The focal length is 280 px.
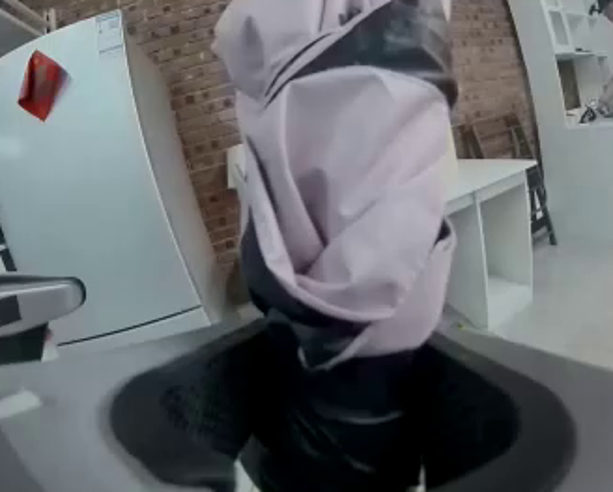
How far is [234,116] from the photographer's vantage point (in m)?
1.19

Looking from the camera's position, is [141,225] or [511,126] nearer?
[141,225]

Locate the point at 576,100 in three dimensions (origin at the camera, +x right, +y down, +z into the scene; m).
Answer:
(2.238, -1.105, 1.502)

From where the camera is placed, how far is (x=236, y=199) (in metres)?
1.30

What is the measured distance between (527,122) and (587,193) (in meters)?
0.67

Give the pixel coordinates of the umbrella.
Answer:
[348, 174]

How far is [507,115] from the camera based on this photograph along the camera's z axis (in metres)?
1.49

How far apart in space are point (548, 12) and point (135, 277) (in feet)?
8.38

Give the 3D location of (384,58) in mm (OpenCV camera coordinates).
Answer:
(19, -47, 59)

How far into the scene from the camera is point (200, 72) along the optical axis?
1.10 metres

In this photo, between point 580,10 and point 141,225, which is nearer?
point 141,225

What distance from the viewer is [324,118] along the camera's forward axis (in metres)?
0.06

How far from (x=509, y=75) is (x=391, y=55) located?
2211mm

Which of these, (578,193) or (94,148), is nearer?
(94,148)

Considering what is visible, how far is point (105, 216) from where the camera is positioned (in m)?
0.66

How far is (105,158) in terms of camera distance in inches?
24.44

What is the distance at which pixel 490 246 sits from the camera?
1298 millimetres

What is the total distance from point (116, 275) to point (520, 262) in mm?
1623

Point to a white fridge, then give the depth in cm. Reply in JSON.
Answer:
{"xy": [96, 174], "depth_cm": 62.7}
